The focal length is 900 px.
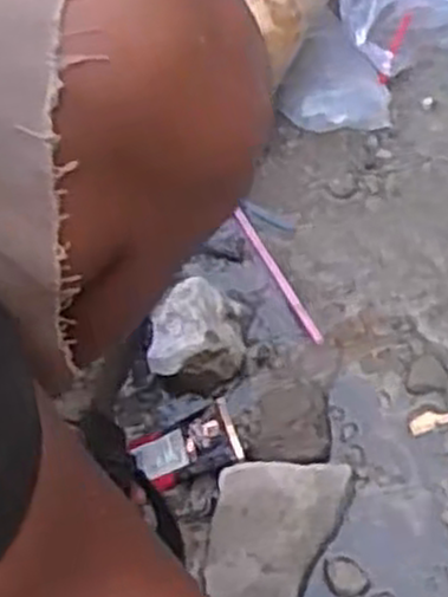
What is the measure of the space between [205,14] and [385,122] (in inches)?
22.64

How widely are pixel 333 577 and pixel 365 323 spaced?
0.202m

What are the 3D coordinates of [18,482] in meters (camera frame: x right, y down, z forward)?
(-0.055, 0.049, 0.246)

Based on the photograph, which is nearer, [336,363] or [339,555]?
[339,555]

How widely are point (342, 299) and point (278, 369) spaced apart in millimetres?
80

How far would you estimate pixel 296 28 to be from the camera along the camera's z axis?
2.619 ft

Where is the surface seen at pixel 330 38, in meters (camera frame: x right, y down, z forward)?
(0.101, -0.248, 0.846)

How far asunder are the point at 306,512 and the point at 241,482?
0.050 meters

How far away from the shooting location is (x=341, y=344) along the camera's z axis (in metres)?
0.715

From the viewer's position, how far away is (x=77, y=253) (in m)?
0.292

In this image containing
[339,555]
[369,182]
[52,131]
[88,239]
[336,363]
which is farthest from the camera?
[369,182]

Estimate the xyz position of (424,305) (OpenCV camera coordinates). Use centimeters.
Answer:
(16.3, 0.6, 71.8)

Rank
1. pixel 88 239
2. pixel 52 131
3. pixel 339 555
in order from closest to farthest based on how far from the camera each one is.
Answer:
pixel 52 131
pixel 88 239
pixel 339 555

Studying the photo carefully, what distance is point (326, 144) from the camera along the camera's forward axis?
0.823 m

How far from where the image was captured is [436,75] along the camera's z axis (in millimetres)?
843

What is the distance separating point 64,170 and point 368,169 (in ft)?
1.882

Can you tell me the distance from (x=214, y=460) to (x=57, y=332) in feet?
1.191

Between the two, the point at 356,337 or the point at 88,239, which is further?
the point at 356,337

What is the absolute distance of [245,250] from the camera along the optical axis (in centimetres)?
76.8

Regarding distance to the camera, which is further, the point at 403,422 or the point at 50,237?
the point at 403,422

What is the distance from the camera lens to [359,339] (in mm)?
713

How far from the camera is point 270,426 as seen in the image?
2.183ft

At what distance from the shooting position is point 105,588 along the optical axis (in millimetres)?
296
